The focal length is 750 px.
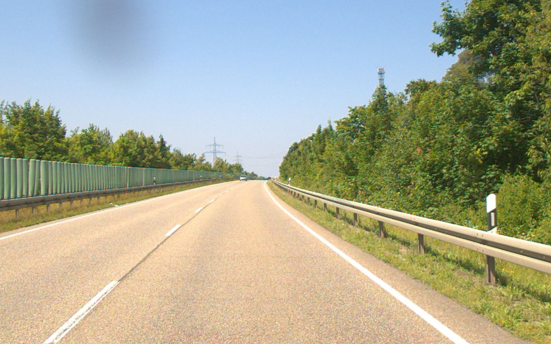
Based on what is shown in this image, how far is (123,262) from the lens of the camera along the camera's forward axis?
12775 mm

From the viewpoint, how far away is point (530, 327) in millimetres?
7671

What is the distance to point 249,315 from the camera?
26.4ft

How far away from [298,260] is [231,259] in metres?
1.22

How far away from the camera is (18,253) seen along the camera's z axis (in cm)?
1403

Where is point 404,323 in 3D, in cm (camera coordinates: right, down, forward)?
(132, 149, 780)

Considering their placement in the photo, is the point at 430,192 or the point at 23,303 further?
the point at 430,192

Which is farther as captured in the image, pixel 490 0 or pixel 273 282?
pixel 490 0

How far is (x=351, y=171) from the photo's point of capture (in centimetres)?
4827

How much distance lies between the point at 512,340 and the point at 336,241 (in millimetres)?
10073

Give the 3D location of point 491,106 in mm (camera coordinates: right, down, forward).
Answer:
(7027, -2050, 24781)

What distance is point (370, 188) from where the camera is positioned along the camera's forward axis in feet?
129

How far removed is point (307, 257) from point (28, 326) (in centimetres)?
707

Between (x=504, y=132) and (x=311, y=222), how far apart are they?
258 inches

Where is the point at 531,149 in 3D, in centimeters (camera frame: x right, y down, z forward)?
(792, -67, 2359)

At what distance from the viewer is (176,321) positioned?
7764 mm

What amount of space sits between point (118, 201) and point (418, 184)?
16813 millimetres

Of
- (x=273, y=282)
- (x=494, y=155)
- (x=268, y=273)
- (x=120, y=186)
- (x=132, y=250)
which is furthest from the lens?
(x=120, y=186)

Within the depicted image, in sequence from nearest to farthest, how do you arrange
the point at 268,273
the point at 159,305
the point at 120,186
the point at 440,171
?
the point at 159,305
the point at 268,273
the point at 440,171
the point at 120,186

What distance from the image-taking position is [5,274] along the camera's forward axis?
1101 cm

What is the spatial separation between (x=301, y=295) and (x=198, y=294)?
51.0 inches

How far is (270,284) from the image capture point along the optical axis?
10.3 m

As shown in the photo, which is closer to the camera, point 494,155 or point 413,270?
point 413,270
